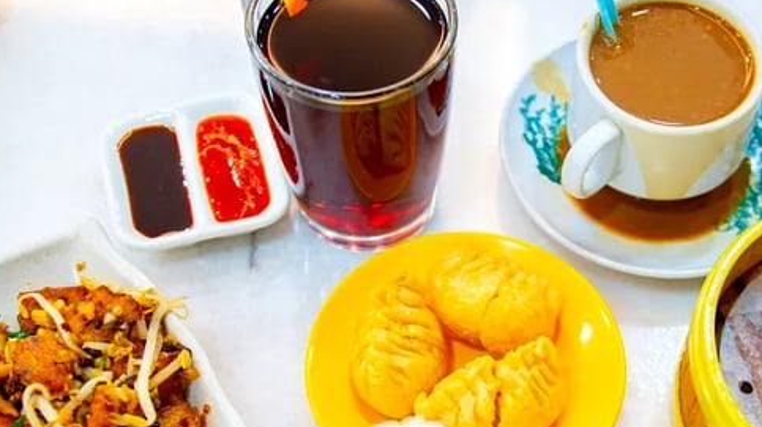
**Judge whether the glass of iced tea seen at x=354, y=84 lies more than 470 mm away from the camera.
A: Yes
B: No**
A: Yes

**How far away from the viewer does the yellow plate seen at x=575, y=350 sit?
A: 1540 mm
B: 743 mm**
B: 743 mm

**Find the depth of the white ceramic cup seen at x=652, y=141.
A: 1475 mm
B: 732 mm**
B: 732 mm

**How far into the scene is the saucer seen at x=631, y=254, counting from the camera?
A: 769 mm
B: 3184 mm
C: 378 mm
D: 1564 mm**
A: 769 mm

